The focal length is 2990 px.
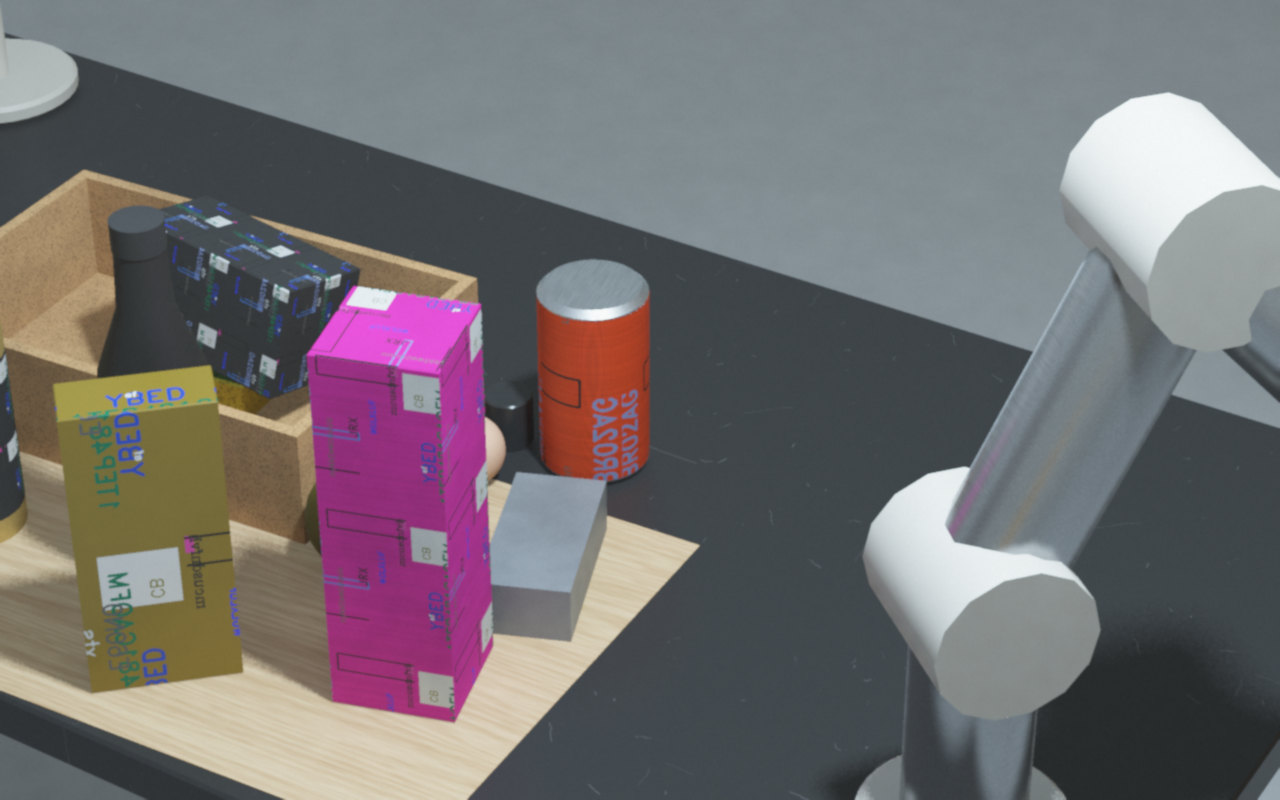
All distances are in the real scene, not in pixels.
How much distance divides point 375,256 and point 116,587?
356 mm

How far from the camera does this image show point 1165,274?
128.9 centimetres

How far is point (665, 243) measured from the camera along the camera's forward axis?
203.0 centimetres

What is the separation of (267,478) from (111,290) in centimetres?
30.6

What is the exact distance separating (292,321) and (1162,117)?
63.5cm

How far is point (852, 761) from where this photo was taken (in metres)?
1.573

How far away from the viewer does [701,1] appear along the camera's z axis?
3772 mm

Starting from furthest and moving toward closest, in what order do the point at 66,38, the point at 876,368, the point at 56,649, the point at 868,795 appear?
the point at 66,38, the point at 876,368, the point at 56,649, the point at 868,795

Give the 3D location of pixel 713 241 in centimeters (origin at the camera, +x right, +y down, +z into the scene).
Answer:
(8.0, -17.3, 326.3)

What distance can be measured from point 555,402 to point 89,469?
322mm

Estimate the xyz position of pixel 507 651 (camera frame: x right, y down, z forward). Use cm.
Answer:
(-7.3, 13.9, 165.1)

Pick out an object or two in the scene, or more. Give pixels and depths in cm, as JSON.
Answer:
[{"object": "cylinder", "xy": [511, 413], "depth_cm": 180.2}]

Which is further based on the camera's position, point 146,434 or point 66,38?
point 66,38

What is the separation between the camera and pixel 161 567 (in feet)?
5.205

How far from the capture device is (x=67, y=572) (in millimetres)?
1714

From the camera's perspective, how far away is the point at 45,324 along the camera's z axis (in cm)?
193.7

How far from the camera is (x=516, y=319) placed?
6.390ft

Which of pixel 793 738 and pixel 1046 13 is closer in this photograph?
pixel 793 738
